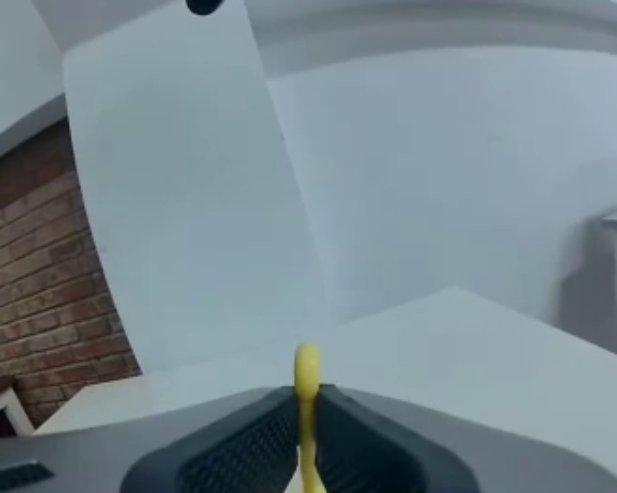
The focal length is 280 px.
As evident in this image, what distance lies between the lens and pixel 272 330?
1.638 ft

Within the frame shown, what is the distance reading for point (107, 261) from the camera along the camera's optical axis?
478 mm

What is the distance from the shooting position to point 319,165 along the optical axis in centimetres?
65.1

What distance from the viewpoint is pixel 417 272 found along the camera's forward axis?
2.270 feet

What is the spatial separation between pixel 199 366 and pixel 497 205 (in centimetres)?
81.9

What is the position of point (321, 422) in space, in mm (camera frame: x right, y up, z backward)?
(5, -68, -99)

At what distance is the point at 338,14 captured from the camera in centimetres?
61.5

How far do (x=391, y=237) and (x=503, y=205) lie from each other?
0.350 meters

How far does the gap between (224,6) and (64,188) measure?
0.612 metres

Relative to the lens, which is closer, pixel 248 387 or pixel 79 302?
pixel 248 387

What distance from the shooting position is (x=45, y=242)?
0.632m

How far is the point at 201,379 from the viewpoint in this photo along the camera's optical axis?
1.385 ft

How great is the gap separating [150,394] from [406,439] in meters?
0.482

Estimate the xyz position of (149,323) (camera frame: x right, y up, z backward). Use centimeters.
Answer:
(-30.4, -14.6, -49.0)

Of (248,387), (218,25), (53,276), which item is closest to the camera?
(248,387)

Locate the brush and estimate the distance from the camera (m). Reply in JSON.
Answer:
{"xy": [308, 422], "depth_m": 0.103}

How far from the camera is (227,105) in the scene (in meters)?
0.463

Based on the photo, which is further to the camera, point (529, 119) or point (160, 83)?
point (529, 119)
